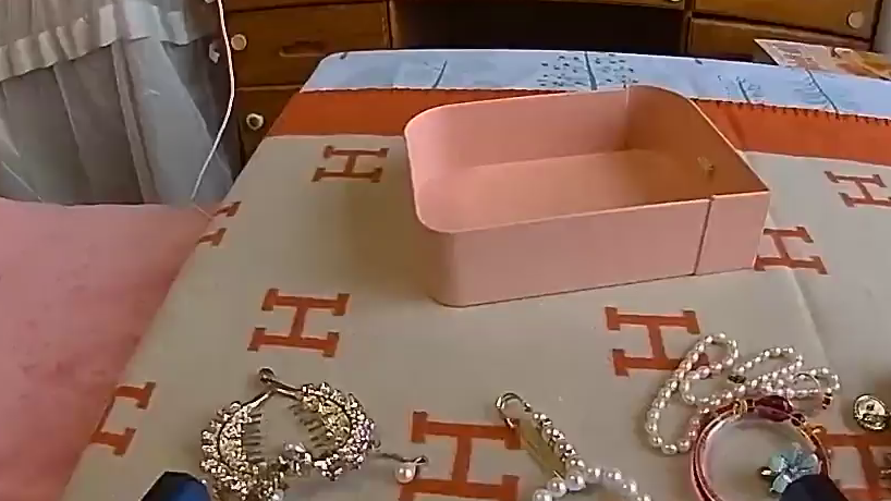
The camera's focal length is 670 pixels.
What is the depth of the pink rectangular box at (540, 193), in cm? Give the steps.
Physical size ≈ 19.0 cm
Edge pixels: (415, 210), (749, 166)
Apparent size = sqrt((749 - 415)^2 + (210 - 166)^2) = 337 px
Depth = focal length * physical size / apparent size = 670 * 19.0 / 337 = 37.8 cm
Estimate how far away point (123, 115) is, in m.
1.122
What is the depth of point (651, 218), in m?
0.312
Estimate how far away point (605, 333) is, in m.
0.312
